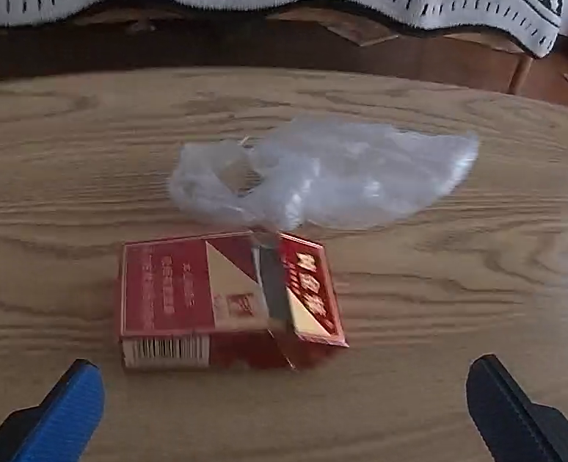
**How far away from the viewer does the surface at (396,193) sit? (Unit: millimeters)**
I'd say 235 mm.

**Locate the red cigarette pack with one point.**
(228,302)

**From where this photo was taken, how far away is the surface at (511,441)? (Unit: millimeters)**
It's 84 mm away.

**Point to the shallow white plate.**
There isn't a shallow white plate in this view.

